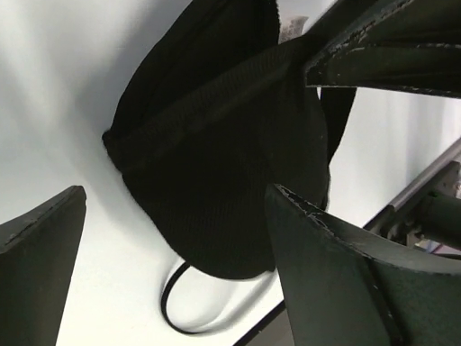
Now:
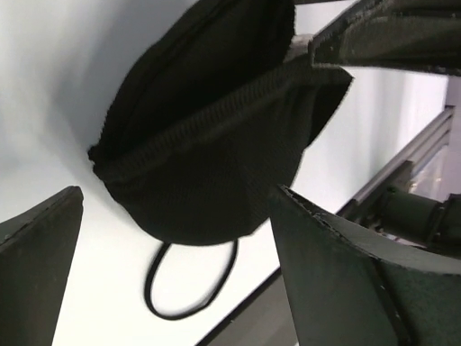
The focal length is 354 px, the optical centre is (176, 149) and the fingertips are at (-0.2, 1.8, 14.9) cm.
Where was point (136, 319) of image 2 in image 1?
[151, 330]
